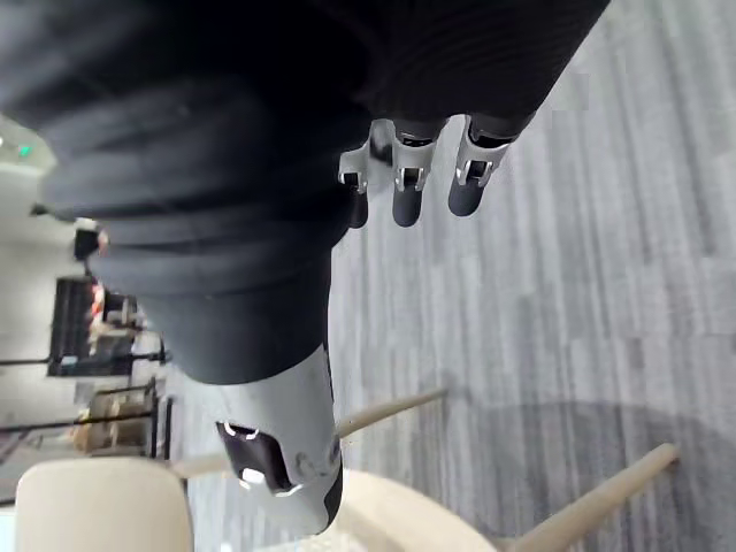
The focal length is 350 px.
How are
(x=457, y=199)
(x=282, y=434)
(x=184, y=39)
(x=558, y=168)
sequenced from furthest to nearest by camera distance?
1. (x=558, y=168)
2. (x=457, y=199)
3. (x=282, y=434)
4. (x=184, y=39)

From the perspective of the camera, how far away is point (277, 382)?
61 mm

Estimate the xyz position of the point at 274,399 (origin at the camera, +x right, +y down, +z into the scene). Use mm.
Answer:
(-16, 20, 61)

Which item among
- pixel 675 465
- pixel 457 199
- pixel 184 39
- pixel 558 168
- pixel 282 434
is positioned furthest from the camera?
pixel 558 168

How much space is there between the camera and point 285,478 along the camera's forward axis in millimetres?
68

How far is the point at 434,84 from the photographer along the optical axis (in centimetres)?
6.7

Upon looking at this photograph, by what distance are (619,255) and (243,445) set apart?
70.9 cm

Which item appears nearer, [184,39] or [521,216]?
[184,39]

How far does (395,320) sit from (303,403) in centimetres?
95.4

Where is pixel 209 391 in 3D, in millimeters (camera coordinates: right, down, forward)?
(-27, 18, 60)

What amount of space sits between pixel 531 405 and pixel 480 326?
0.638 ft

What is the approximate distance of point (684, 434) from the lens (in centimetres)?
50.1

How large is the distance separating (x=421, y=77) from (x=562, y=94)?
0.82m

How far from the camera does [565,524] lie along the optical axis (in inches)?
14.10

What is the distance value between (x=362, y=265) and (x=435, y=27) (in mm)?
1097

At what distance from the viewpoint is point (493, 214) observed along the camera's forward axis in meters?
0.80

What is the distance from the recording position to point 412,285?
38.35 inches

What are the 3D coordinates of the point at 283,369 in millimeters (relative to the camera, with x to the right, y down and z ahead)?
(-14, 14, 61)

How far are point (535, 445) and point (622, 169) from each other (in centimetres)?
52.7

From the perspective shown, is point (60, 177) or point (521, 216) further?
point (521, 216)

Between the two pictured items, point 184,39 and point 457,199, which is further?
point 457,199

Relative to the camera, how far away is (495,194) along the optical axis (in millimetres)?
802

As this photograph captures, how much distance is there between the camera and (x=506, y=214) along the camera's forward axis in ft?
2.54
